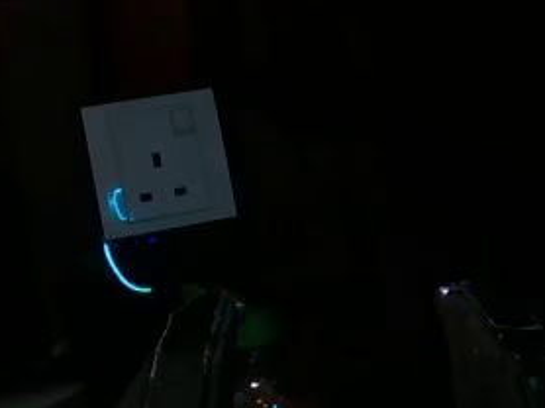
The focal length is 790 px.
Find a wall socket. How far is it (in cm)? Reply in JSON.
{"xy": [157, 153], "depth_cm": 50.0}
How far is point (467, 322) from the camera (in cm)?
9.8
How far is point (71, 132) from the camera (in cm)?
49.6
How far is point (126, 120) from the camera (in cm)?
49.8
